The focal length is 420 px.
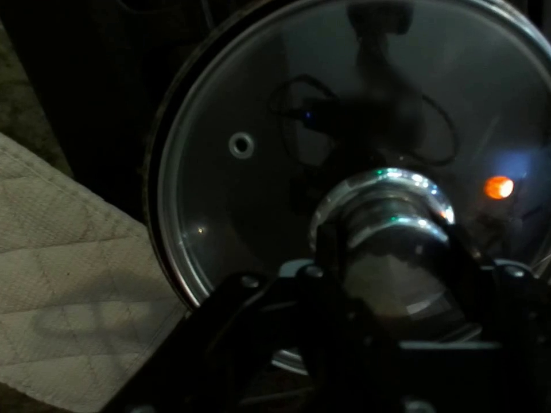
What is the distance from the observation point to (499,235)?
19.1cm

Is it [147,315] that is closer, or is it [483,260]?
[483,260]

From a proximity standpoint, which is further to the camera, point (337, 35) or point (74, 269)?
point (74, 269)

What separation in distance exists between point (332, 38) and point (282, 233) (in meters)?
0.088

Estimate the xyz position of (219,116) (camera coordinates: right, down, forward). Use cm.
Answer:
(-2.3, -3.7, 17.5)

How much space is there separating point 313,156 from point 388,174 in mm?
33

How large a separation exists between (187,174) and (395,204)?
8.9 centimetres

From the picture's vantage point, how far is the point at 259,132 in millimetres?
178

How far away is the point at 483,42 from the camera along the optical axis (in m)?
0.159

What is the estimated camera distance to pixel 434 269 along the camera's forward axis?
0.490ft

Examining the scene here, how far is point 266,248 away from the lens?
20.1 centimetres

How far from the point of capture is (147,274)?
12.05 inches

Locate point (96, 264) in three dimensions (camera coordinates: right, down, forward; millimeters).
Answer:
(-125, 40, 306)

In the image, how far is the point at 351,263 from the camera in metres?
0.149

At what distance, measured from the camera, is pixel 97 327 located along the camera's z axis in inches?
13.08

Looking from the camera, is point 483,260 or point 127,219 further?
point 127,219

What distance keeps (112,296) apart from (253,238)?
0.168 metres
